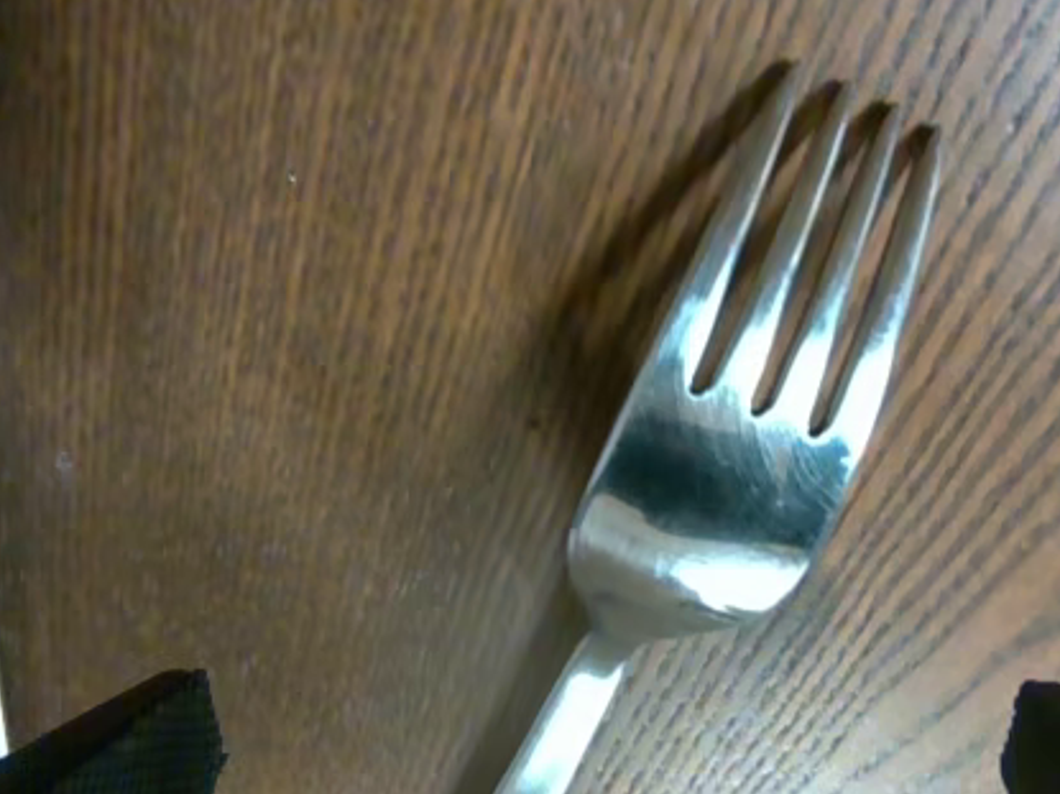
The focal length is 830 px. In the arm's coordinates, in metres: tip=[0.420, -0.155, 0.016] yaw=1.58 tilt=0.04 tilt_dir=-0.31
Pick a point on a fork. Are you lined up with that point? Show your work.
Fork: pixel (724, 476)
Spot straight below the gripper: (606, 646)
Offset right in the image ≈ 0.013 m
Offset up in the image ≈ 0.027 m
Image right, in the arm's axes = (cos(yaw), sin(yaw)) = (cos(1.58), sin(1.58)) = (-0.009, 1.000)
Image up, in the arm's axes = (-sin(yaw), cos(yaw)) = (-1.000, -0.009)
Move = offset right · image right + offset up · image up = 0.013 · (-0.009, 1.000) + 0.027 · (-1.000, -0.009) = (-0.027, 0.013) m
New position = tip + move = (0.420, -0.155) + (-0.027, 0.013) = (0.393, -0.142) m
Distance to move = √((-0.027)² + 0.013²) = 0.030 m
Lined up (within 0.02 m)? 0.030 ≥ 0.02, so no
